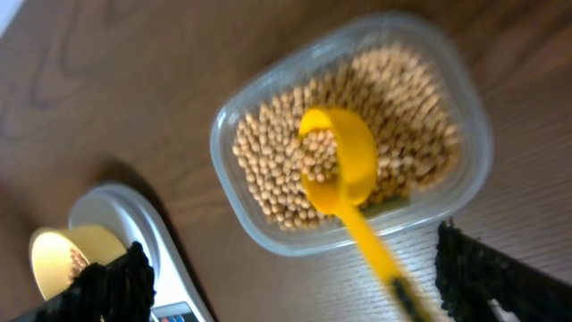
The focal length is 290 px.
hand lateral shift for the scale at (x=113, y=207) - left 19.0 centimeters
the yellow scoop left/right of gripper - right
the scale approach depth from fingertips - 19.6 centimeters
